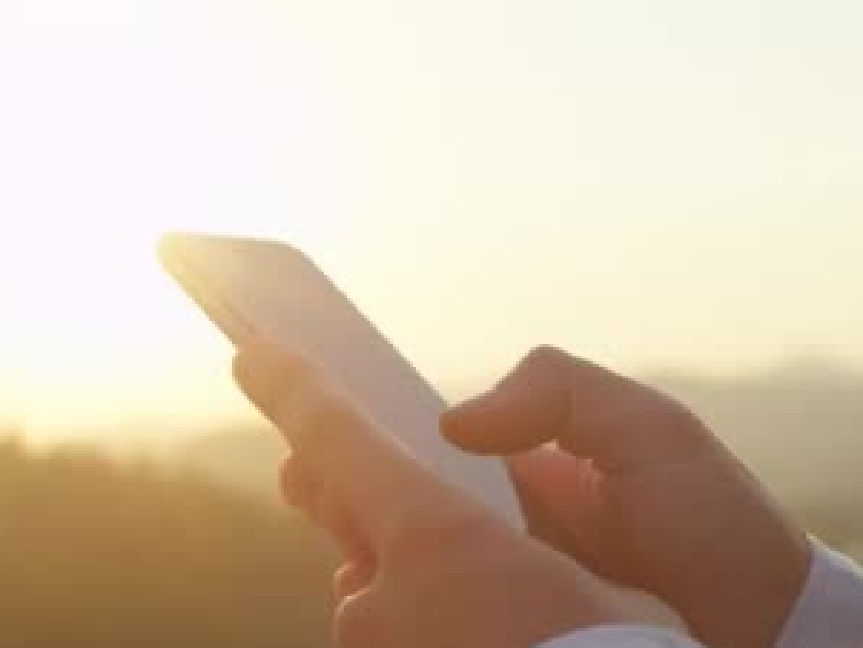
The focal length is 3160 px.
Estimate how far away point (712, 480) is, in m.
0.979
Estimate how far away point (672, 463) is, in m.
0.982
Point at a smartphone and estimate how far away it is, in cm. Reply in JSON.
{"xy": [334, 345], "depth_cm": 87.2}
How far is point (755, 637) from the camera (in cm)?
95.0
